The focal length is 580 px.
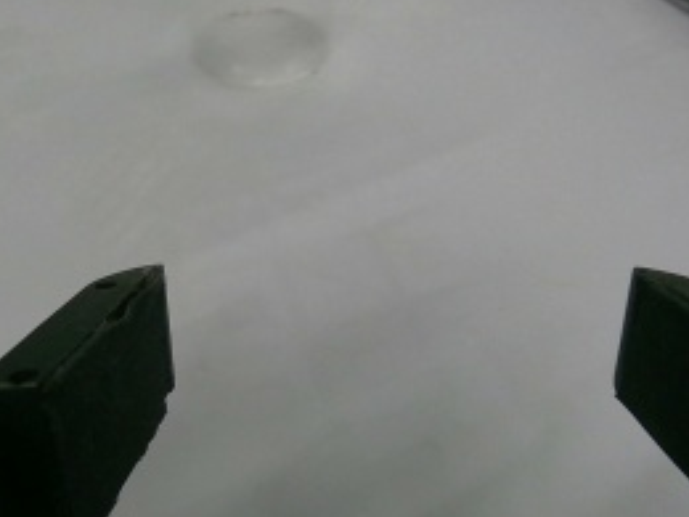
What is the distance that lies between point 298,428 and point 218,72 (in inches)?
5.18

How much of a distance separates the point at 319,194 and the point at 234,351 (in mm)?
56

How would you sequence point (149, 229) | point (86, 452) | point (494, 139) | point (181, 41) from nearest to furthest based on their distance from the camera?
point (86, 452) → point (149, 229) → point (494, 139) → point (181, 41)

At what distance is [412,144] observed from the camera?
0.625 feet

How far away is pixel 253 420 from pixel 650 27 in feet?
0.718

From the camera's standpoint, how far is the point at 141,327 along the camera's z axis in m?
0.083

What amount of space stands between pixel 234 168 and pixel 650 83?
15.6cm

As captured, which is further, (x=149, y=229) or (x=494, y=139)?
(x=494, y=139)

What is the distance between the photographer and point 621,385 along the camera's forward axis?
93 millimetres

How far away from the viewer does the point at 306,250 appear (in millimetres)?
165

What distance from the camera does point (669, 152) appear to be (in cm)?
19.4

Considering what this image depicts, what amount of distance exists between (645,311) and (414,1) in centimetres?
18.9

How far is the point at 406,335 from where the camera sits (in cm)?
15.2

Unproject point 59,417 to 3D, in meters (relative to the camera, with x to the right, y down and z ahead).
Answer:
(-0.032, 0.018, 0.064)

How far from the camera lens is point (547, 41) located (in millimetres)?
225

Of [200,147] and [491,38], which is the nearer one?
[200,147]

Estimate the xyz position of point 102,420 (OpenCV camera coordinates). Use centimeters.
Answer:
(-3.1, 2.1, 7.3)

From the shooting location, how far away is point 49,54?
20.7 centimetres

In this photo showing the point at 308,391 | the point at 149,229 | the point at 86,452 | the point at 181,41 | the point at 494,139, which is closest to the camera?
the point at 86,452

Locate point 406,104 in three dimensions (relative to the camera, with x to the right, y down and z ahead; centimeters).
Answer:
(2.2, -5.3, 20.1)

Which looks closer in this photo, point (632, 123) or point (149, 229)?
point (149, 229)

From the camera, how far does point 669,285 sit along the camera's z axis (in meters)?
0.084
